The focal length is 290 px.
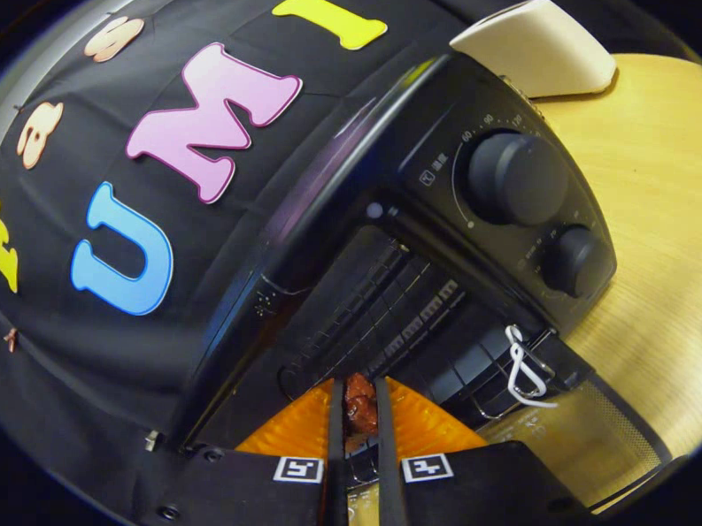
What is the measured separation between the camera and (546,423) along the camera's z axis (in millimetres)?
119

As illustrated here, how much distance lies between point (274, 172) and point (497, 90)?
21.22 inches

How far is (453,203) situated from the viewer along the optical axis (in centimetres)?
9.5

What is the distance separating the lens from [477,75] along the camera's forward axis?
7.6cm

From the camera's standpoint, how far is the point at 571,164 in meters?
0.094

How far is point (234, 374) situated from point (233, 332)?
27 millimetres

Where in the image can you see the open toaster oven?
(419, 261)

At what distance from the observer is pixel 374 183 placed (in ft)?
0.291

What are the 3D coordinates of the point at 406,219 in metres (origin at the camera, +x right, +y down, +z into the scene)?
(0.019, -0.017, 0.097)

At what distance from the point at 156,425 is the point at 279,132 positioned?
3.463 feet

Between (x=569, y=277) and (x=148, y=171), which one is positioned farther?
(x=148, y=171)

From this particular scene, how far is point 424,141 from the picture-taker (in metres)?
0.085

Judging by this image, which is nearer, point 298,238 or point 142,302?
point 298,238

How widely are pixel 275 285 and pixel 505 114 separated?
112 millimetres

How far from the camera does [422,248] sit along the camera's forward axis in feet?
0.343

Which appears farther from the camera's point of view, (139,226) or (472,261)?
(139,226)

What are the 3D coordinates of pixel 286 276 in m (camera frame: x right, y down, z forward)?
(-0.022, 0.005, 0.098)

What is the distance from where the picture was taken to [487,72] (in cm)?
7.5
